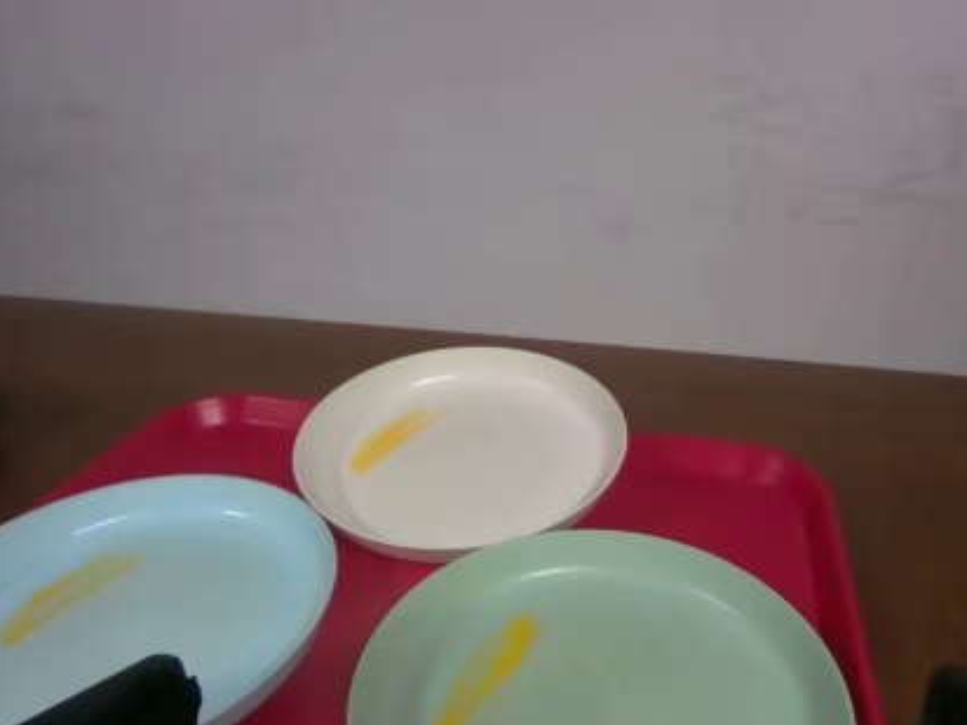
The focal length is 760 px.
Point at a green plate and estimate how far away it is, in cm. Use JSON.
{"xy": [602, 702], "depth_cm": 30.4}
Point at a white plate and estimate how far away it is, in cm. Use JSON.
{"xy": [191, 554], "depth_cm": 38.0}
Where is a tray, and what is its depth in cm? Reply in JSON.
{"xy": [712, 493], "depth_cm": 43.5}
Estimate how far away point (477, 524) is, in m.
0.403
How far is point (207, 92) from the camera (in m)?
0.597
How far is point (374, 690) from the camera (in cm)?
29.4
